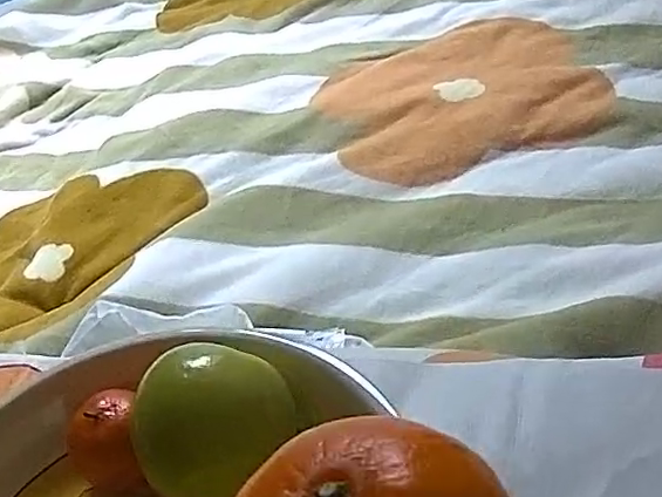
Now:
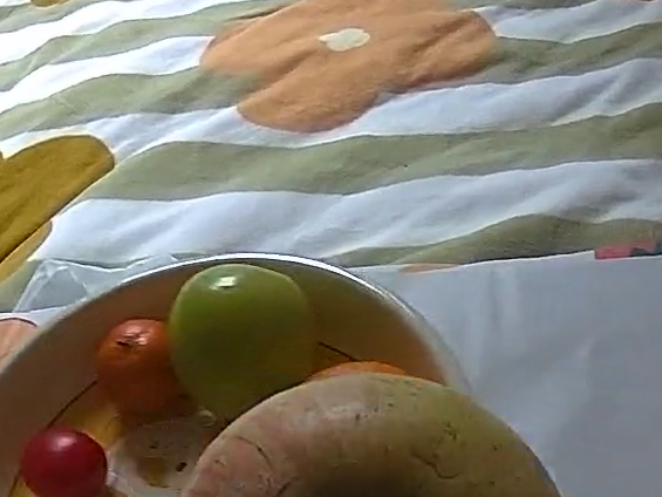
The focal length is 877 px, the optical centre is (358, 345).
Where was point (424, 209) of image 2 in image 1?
[513, 279]
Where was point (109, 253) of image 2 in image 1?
[181, 296]
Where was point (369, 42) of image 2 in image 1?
[483, 94]
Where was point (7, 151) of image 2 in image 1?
[105, 179]
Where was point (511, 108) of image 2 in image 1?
[622, 175]
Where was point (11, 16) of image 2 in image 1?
[134, 41]
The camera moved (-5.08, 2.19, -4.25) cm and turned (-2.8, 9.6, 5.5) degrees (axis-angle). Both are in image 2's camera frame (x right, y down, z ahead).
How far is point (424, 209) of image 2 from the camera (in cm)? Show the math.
Match in image 1: (513, 279)
Lens distortion: small
Corrected for the turn = (513, 279) rotated by (2.8, -9.6, -5.5) degrees = (356, 230)
Shift in x = 356 - 424 = -68 px
Pixels from centre = 356 - 358 = -2 px
Depth = (focal length × move right - pixels from centre × move ahead) / shift = (877 × (-5.08) - (-2) × (-4.25)) / (-68) = (-4455.16 - 8.5) / (-68) = -4463.66 / (-68) = 65.6 cm
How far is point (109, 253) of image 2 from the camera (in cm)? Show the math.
Match in image 1: (181, 296)
Lens distortion: too large to triangulate
Estimated depth ≈ 67.3 cm
